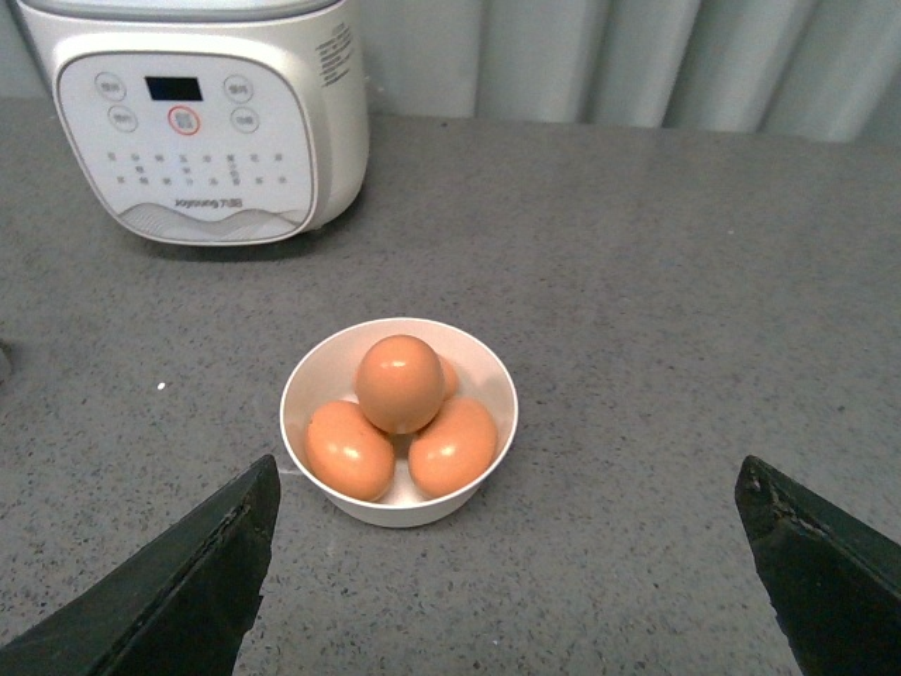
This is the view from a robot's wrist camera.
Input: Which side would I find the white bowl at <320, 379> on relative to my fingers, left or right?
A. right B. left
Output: B. left
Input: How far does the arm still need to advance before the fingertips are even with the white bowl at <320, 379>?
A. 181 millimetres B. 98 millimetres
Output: A. 181 millimetres
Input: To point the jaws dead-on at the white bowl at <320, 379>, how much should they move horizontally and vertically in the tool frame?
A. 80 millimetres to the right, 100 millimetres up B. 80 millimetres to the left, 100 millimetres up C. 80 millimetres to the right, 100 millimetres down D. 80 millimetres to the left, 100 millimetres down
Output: D. 80 millimetres to the left, 100 millimetres down
